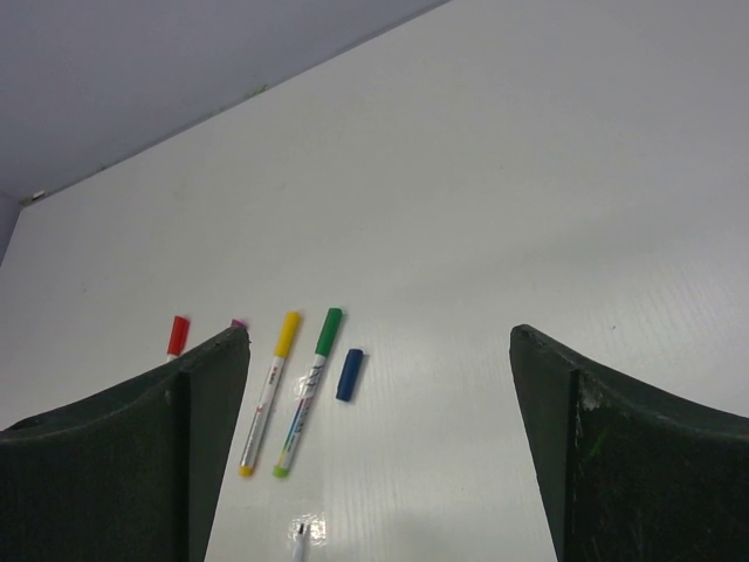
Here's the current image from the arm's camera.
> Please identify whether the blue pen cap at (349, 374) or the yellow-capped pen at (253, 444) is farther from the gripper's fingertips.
yellow-capped pen
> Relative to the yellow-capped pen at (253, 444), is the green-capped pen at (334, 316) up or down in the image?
up
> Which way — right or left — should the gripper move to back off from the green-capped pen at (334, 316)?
right
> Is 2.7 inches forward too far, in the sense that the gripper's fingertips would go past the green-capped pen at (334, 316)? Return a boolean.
False
